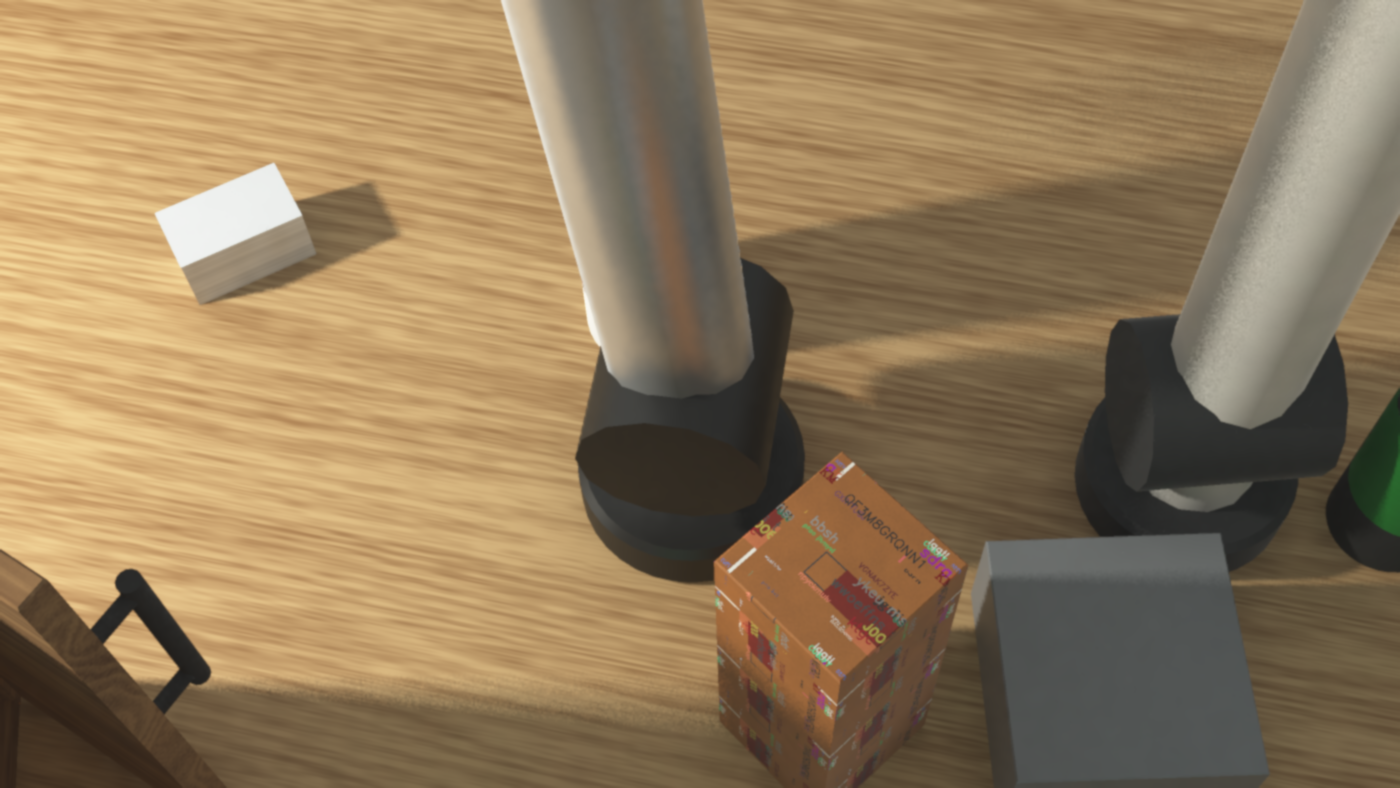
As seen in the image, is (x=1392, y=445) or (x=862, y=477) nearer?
(x=862, y=477)

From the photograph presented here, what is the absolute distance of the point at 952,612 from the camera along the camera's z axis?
0.719m

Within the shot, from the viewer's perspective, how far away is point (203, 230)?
0.962 m

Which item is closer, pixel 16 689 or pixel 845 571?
pixel 845 571

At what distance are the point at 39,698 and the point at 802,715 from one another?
1.196ft

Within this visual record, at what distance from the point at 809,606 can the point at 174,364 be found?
18.03 inches

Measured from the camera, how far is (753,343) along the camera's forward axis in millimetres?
798

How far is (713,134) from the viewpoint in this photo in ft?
2.125

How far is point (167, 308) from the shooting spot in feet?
3.220

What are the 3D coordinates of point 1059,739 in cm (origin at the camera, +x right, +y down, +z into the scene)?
(16.4, 15.7, 77.5)

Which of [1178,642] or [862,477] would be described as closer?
[862,477]

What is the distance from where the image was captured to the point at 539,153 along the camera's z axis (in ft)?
3.388

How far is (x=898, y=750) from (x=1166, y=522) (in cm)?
17.8

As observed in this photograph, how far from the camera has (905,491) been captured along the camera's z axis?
912 millimetres

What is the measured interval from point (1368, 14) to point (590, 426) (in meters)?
0.377

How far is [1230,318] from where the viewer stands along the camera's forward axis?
729 millimetres

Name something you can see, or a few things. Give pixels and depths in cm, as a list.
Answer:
- box (832, 629): 66.8 cm

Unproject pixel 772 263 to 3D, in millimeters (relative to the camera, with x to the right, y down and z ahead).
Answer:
(42, -76, 988)
